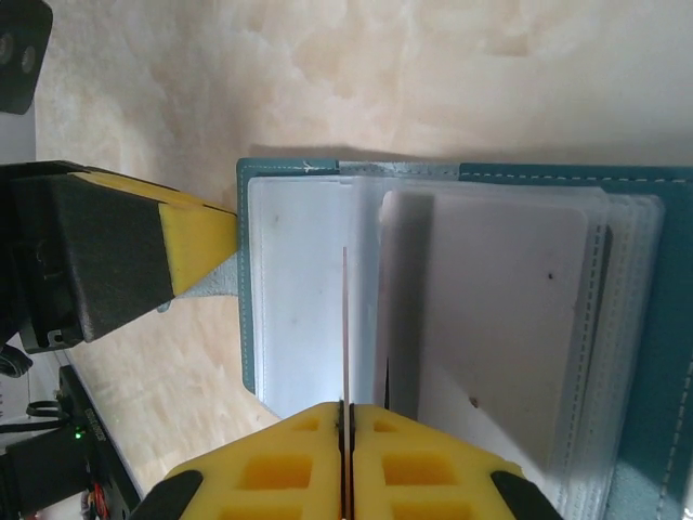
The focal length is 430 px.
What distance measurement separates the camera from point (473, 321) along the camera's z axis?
106 mm

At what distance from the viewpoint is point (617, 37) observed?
0.285ft

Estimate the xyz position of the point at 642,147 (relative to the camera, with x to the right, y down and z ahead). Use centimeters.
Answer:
(6.1, -2.4, 8.6)

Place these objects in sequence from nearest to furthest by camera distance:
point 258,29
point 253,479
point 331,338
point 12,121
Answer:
point 253,479
point 331,338
point 258,29
point 12,121

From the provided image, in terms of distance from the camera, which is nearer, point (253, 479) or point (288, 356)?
point (253, 479)

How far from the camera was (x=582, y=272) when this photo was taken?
3.34 inches

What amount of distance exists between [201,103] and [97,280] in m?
0.101

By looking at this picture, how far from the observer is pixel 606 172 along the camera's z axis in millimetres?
87

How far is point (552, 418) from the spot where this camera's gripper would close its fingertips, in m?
0.045

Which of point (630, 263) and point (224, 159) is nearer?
point (630, 263)

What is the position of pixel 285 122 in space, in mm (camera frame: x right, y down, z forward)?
(-23, -54, 163)

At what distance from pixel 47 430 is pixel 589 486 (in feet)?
1.497

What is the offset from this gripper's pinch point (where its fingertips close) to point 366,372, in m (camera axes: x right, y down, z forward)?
(0.006, -0.001, 0.043)

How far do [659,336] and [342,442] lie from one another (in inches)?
2.47

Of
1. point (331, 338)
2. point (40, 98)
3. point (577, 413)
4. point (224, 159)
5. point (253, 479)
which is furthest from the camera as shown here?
point (40, 98)

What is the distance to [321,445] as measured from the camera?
0.233 feet

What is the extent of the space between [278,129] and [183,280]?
0.226 feet

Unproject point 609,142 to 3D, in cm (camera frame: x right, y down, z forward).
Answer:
(5.6, -2.6, 9.0)

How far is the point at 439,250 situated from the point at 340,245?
0.118 feet

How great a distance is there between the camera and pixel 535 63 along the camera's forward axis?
0.098m

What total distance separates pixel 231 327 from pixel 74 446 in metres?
0.289

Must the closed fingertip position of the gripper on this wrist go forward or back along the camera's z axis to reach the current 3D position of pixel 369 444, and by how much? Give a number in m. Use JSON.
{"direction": "back", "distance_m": 0.022}

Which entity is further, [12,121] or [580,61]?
[12,121]

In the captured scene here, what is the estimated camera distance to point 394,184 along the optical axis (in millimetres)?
124

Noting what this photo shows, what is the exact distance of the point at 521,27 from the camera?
9.9 centimetres

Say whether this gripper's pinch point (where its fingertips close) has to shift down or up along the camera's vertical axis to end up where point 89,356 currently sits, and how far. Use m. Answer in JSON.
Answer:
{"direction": "down", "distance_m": 0.052}

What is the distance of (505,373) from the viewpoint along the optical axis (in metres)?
0.101
